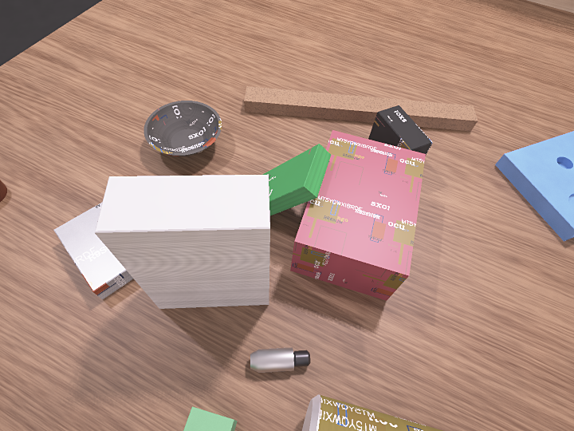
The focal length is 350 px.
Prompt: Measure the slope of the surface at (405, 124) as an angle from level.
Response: 0°

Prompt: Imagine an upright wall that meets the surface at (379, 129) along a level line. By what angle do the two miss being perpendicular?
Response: 90°

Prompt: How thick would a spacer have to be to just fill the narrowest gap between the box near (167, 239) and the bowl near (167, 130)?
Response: 0.119m

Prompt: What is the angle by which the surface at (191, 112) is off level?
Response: 48°

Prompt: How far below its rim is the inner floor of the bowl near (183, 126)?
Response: 0.023m

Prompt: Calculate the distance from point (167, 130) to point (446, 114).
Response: 0.348m

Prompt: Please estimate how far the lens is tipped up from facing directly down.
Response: 32°

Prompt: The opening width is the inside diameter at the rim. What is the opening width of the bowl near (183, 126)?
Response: 0.080m

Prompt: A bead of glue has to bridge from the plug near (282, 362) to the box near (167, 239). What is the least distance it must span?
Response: 0.040m

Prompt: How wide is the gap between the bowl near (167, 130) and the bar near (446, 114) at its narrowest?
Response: 0.044m

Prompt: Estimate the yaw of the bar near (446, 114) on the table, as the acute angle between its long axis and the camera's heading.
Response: 89°

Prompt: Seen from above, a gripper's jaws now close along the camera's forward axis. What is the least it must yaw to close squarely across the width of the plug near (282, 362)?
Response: 4°

